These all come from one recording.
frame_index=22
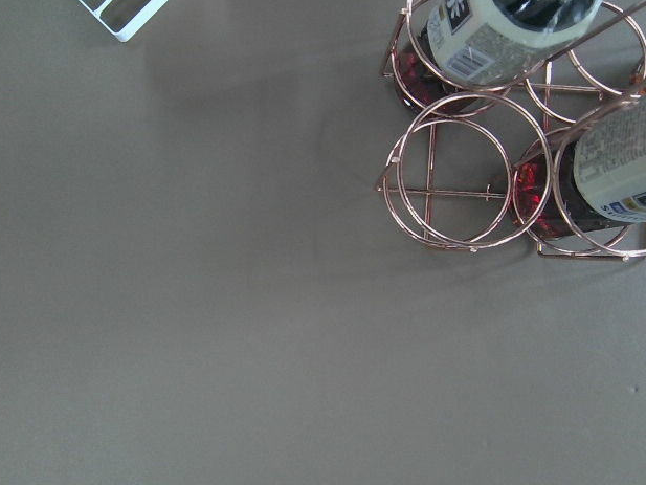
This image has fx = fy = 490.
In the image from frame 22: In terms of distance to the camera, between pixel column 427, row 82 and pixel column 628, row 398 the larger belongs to pixel column 628, row 398.
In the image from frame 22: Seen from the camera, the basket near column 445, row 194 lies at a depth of 0.38 metres.
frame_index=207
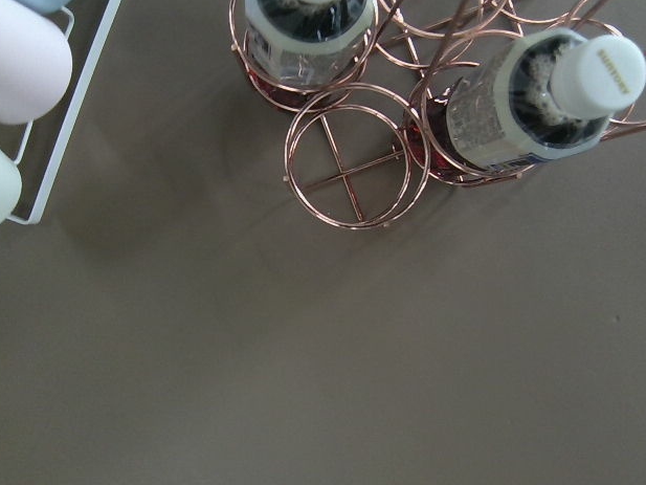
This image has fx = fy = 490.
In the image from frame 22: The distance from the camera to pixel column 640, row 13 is 0.39 metres.
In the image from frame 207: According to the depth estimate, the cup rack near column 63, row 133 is 0.40 metres from the camera.
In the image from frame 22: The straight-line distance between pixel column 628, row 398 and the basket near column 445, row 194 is 0.22 metres.
